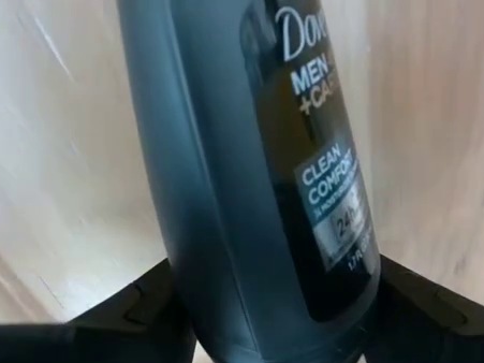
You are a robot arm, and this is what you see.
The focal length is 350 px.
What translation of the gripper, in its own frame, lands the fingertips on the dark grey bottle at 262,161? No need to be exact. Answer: You'd move 7 millimetres left, 41 millimetres up and 40 millimetres back.
